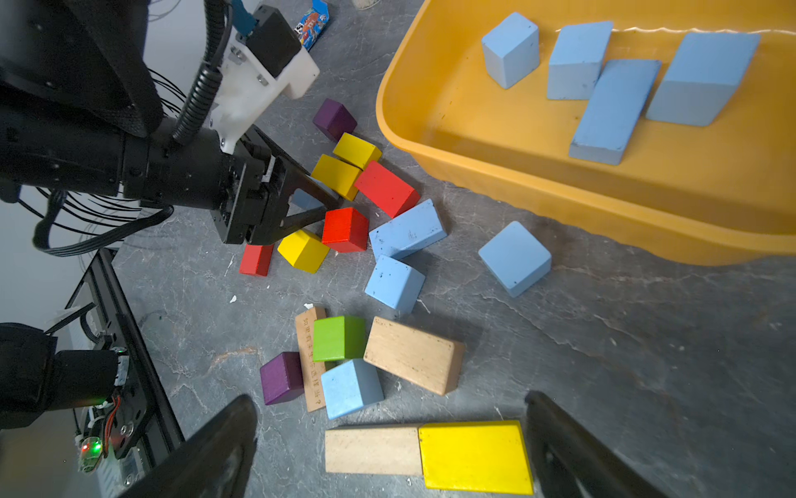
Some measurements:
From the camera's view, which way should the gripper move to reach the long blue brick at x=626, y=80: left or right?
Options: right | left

right

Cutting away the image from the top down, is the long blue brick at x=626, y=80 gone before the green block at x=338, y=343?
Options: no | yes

yes

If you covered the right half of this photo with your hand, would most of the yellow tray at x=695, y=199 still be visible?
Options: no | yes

no

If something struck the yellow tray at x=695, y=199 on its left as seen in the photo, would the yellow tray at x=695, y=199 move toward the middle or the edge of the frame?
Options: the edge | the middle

the edge

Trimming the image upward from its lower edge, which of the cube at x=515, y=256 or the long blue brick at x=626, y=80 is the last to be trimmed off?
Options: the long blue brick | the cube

the long blue brick

